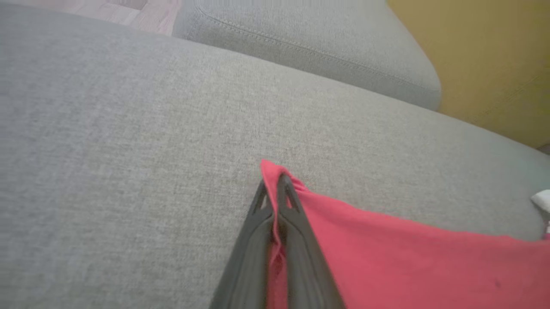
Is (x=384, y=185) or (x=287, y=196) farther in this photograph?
(x=384, y=185)

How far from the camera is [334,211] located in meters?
0.112

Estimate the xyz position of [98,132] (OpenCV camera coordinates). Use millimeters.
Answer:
(-95, -17, 109)

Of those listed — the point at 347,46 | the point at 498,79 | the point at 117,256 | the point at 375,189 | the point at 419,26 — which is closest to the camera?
the point at 117,256

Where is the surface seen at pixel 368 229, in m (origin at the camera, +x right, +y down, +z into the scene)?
(0.051, 0.036, 0.114)

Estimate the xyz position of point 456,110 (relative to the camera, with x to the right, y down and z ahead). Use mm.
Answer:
(419, -124, 470)

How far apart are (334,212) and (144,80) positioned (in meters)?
0.150

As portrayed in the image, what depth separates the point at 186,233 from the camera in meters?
0.094

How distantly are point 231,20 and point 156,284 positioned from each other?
346 millimetres

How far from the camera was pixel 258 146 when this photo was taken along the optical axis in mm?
134

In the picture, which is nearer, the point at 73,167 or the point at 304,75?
the point at 73,167

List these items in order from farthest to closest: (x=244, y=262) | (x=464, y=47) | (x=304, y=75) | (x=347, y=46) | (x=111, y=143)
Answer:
(x=464, y=47), (x=347, y=46), (x=304, y=75), (x=111, y=143), (x=244, y=262)

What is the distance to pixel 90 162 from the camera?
0.099 m

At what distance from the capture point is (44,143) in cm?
9.8

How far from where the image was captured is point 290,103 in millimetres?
174

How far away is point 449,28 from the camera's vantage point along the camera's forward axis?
19.41 inches

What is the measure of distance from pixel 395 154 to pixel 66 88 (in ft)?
0.769

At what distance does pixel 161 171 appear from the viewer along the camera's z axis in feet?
0.352

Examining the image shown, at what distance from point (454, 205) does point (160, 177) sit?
205 mm

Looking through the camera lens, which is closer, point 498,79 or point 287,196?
point 287,196

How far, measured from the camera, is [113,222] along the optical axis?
0.088 metres

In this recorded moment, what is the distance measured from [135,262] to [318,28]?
1.300ft

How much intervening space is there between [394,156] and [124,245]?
0.609 feet
